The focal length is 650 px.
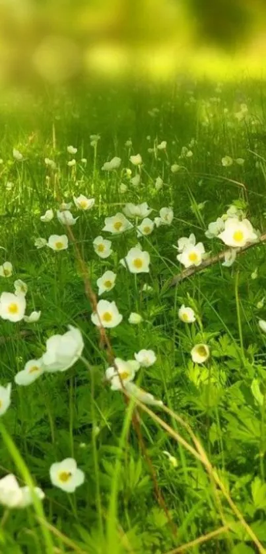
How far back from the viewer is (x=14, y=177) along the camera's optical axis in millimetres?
3193

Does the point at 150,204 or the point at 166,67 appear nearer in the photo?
the point at 150,204

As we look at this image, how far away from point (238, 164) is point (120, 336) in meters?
1.58

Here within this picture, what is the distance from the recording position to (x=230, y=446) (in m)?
1.14

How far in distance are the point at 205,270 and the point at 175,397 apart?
2.10 ft

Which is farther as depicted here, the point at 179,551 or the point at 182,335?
the point at 182,335

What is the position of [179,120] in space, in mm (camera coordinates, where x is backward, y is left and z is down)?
(-4160, -302, -1006)

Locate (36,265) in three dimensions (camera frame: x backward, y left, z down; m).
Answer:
(-2.14, 0.32, -0.04)

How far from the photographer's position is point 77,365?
1474 millimetres

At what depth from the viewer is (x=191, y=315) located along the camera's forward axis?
1.32 meters

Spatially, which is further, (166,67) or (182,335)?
(166,67)

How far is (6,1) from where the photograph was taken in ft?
6.65

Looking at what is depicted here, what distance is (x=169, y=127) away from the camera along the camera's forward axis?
403 centimetres

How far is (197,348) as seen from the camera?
1184mm

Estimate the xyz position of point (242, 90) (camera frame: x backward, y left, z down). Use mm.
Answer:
(-4109, -697, -1182)

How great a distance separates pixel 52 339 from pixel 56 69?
2108mm

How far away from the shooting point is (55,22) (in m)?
2.40

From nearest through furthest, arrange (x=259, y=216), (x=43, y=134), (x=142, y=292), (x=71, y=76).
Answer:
(x=142, y=292) < (x=259, y=216) < (x=71, y=76) < (x=43, y=134)

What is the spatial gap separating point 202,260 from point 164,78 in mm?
3833

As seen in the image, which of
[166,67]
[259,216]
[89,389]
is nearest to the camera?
[89,389]

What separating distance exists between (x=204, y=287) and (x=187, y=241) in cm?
22

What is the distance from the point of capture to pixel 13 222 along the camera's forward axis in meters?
2.50

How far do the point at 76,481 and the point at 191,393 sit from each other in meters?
0.40
